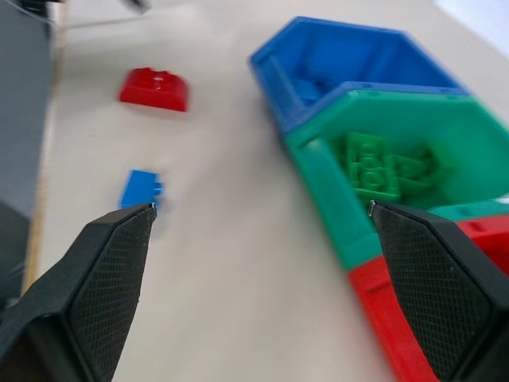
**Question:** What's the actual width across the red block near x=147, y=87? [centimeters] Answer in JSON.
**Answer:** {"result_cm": 3.4}

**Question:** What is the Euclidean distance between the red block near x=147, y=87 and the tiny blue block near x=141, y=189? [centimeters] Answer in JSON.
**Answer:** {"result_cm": 11.3}

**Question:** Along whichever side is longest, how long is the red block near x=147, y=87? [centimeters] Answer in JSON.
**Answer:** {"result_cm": 5.5}

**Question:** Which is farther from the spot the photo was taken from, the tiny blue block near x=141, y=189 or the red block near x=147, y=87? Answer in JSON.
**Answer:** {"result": "red block"}

